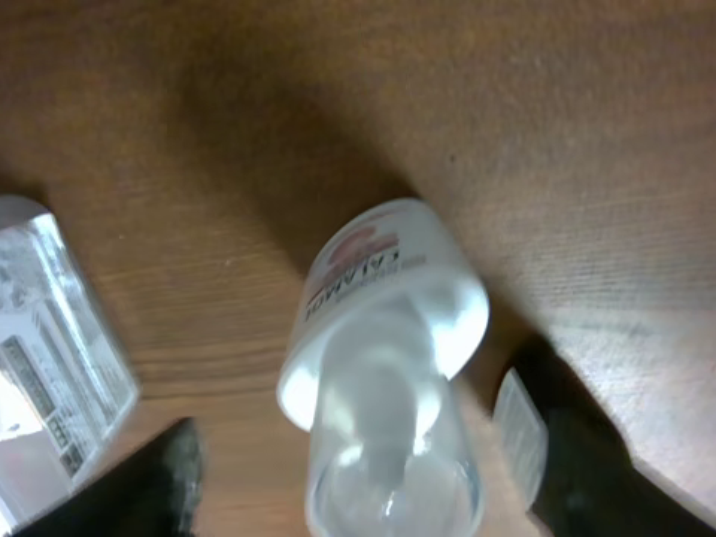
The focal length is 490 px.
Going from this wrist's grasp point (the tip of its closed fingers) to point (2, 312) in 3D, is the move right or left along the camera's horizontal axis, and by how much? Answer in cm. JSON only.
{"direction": "left", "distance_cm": 11.9}

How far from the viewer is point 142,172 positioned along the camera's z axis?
20.2 cm

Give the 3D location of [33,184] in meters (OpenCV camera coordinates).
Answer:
(-0.138, -0.036, 0.203)

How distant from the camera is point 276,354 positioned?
23.0cm

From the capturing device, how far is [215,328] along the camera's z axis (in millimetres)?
225

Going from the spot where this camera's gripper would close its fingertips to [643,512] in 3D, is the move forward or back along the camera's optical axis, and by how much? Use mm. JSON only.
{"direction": "back", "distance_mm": 33}

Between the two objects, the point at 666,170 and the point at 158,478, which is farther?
the point at 666,170

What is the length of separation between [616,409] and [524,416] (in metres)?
0.077

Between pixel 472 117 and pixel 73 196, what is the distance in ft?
0.559

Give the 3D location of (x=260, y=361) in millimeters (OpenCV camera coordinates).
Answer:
(-47, 45, 231)

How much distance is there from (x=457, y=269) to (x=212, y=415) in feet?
0.559

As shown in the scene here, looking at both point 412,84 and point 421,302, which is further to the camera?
point 412,84

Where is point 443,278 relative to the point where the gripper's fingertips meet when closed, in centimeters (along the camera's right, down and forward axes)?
(2.2, -3.2, 2.5)

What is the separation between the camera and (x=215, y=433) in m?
0.245

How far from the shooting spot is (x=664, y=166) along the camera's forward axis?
0.655 feet

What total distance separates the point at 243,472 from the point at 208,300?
98 mm

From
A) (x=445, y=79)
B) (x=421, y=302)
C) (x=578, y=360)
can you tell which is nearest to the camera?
(x=421, y=302)

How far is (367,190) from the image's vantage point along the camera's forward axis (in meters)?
0.204

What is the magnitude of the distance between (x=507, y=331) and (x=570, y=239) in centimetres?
5.0

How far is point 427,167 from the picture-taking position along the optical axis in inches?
7.89

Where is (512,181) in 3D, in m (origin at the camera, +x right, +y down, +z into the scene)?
(0.064, -0.036, 0.202)

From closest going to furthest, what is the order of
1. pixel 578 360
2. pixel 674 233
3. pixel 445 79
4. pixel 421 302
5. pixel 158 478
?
pixel 158 478 < pixel 421 302 < pixel 445 79 < pixel 674 233 < pixel 578 360

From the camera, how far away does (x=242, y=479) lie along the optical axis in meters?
0.255

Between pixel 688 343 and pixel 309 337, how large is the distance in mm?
198

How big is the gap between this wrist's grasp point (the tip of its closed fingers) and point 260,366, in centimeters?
14.5

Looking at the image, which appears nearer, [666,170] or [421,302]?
[421,302]

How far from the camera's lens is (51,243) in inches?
7.68
